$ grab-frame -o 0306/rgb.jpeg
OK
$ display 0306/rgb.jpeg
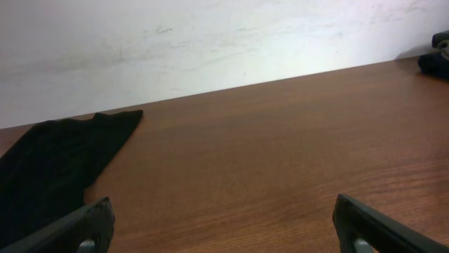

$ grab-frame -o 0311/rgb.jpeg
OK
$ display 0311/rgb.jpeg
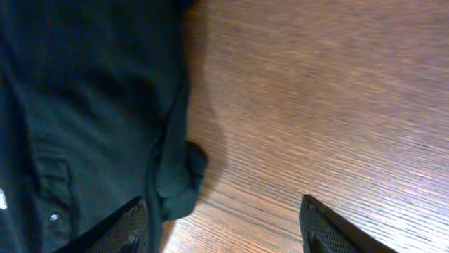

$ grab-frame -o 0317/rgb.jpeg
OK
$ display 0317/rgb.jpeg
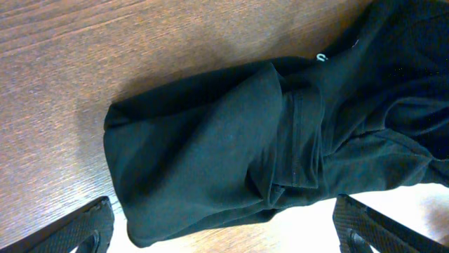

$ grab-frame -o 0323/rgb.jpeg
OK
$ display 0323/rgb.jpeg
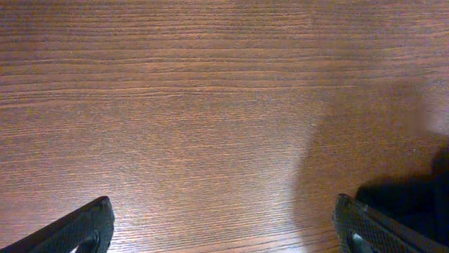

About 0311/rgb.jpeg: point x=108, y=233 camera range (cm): 6.5
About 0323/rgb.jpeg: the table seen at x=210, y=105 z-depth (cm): 19.2
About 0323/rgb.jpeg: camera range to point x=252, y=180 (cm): 20.8
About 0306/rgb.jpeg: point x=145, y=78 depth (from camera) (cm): 57.7
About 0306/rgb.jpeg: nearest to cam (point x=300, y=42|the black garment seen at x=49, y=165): black garment seen at x=49, y=165
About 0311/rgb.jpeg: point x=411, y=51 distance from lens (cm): 11.2
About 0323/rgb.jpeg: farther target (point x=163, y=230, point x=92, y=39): point x=163, y=230
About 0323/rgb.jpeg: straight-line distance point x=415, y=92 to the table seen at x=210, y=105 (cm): 19.0
